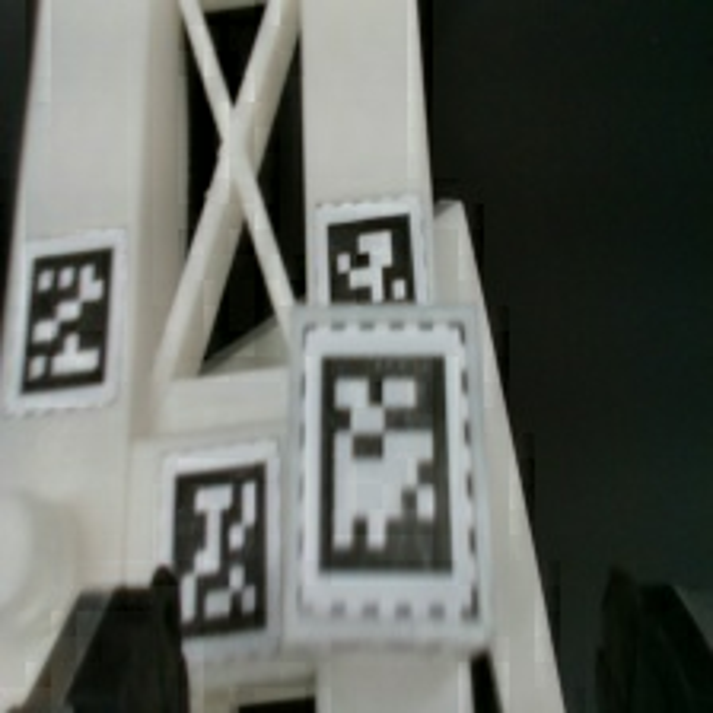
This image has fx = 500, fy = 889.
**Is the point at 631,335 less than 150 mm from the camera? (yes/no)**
No.

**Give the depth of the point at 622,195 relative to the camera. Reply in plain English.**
Depth: 185 mm.

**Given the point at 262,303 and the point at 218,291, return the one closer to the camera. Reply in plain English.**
I'd say the point at 218,291.

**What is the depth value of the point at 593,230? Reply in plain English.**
The camera is 185 mm from the point at 593,230.

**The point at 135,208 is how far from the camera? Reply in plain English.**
It's about 112 mm away.

